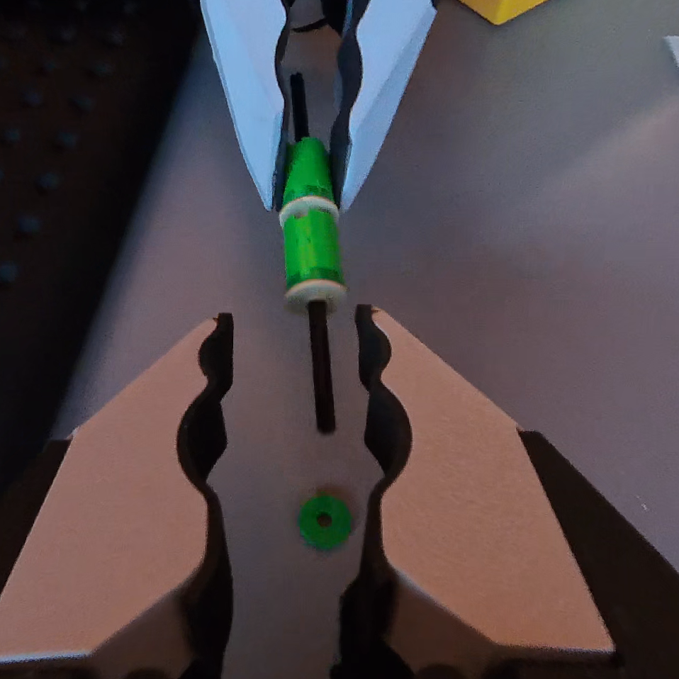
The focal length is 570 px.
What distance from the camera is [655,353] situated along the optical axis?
8.19 inches

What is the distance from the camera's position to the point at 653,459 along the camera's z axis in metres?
0.19

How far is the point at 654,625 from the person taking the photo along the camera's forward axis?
6.6 cm

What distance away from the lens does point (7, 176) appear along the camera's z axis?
21.3 centimetres

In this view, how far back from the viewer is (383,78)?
170mm

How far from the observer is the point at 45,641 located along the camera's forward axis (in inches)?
2.37

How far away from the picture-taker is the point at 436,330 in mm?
210

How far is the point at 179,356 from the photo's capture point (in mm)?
113
